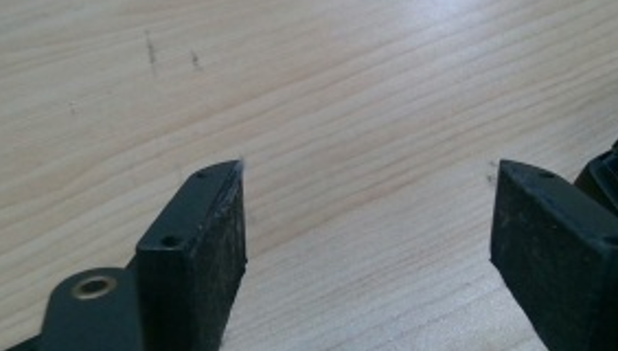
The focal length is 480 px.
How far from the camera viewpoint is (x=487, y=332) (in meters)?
0.146

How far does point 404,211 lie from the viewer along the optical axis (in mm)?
175

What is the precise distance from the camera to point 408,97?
206mm

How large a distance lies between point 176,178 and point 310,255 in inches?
2.66

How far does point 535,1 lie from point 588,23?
2.7 centimetres

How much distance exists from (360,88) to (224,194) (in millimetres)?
138

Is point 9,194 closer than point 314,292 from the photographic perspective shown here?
No

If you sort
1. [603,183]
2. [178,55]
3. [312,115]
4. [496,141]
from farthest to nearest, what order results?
[178,55] > [312,115] > [496,141] > [603,183]

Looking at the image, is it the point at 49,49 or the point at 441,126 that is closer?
the point at 441,126

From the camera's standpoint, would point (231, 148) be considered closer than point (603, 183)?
No

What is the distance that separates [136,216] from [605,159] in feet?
0.565

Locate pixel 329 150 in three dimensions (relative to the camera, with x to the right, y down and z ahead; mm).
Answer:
(9, -10, 196)

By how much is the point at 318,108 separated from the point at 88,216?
0.105 metres

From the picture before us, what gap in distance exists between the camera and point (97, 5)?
282 millimetres

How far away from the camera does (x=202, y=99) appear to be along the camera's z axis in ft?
0.734

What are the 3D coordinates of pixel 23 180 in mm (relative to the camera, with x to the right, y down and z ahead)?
(-125, 2, 210)

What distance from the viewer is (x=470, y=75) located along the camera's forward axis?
20.9 centimetres

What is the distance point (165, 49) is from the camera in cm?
24.9

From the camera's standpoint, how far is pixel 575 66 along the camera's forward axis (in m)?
0.204

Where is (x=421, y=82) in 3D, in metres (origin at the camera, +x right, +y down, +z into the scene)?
(0.050, -0.042, 0.211)

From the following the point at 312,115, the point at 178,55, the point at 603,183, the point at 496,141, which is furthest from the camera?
the point at 178,55

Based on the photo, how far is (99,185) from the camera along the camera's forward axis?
0.663ft

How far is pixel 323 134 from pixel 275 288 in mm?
69
